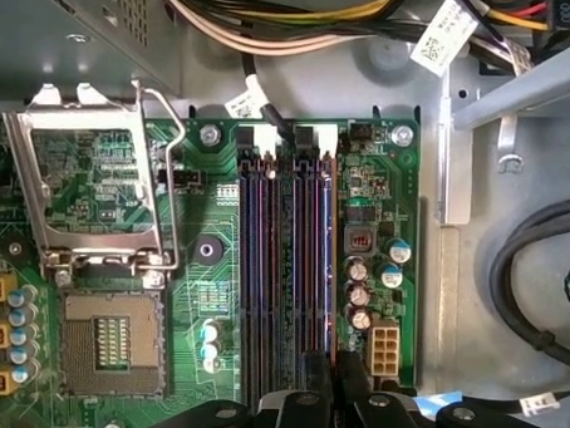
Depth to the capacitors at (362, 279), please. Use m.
0.179 m or so.
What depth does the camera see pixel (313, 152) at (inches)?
About 6.9 in from the camera.
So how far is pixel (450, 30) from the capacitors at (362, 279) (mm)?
Around 88 mm.
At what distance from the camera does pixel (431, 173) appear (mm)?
Estimated at 194 mm.
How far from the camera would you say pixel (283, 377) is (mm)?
Approximately 182 mm.
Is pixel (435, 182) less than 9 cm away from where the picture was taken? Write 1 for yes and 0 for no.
0
